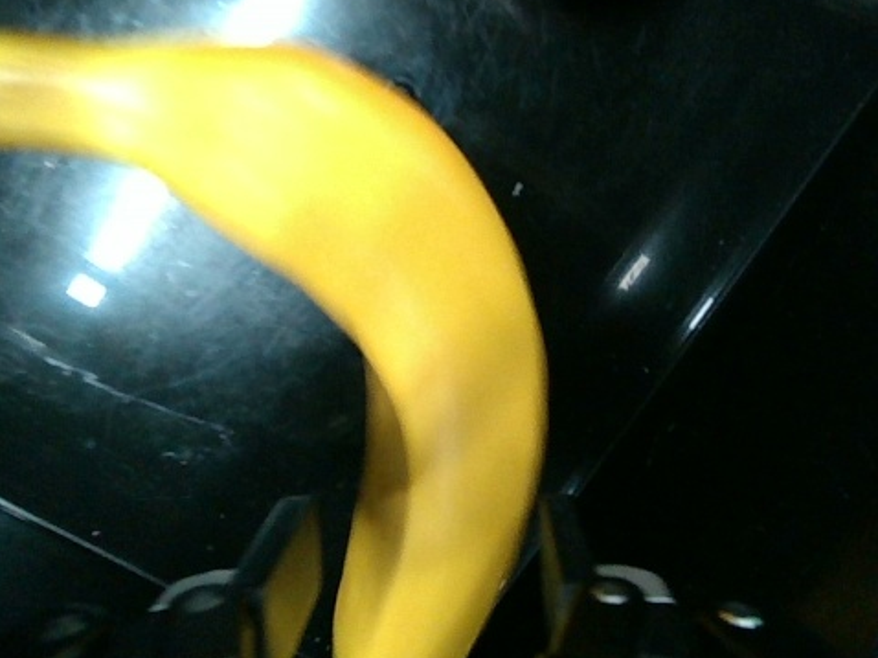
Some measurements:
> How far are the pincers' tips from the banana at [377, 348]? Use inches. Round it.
2 in
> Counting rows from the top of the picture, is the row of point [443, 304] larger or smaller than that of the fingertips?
smaller
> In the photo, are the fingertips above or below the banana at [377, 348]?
below
